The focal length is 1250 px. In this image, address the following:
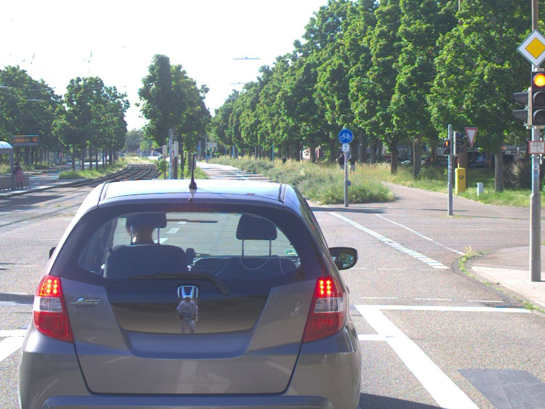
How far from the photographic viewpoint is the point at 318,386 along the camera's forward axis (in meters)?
5.71

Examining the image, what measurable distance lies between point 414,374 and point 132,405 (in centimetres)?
491

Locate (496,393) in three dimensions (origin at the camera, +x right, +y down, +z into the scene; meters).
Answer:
(1.65, 1.38, 9.23)

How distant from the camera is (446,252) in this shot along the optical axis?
26236mm

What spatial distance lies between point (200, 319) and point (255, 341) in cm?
27

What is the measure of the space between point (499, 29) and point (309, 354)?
6141 cm

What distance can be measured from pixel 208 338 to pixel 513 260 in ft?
61.0

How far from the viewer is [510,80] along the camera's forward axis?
51.5 meters

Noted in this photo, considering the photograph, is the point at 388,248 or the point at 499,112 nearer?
the point at 388,248

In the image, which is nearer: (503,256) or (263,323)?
(263,323)

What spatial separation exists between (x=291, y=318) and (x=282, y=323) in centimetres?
5

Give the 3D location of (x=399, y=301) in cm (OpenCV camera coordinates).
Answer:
(164, 125, 1621)

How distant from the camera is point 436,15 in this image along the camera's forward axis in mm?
66669

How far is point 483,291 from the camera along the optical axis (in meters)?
18.0

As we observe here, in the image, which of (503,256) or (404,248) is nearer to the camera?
(503,256)

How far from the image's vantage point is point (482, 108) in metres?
55.3

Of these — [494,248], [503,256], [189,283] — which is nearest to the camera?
[189,283]

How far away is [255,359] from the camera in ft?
18.8

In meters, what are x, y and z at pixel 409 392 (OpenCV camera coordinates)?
(1.01, 1.37, 9.24)

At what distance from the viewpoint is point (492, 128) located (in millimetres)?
54945

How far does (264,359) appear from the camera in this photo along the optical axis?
575 cm

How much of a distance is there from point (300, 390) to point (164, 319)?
2.31 feet

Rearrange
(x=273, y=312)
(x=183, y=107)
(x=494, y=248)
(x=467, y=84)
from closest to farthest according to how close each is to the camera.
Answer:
(x=273, y=312) → (x=494, y=248) → (x=467, y=84) → (x=183, y=107)
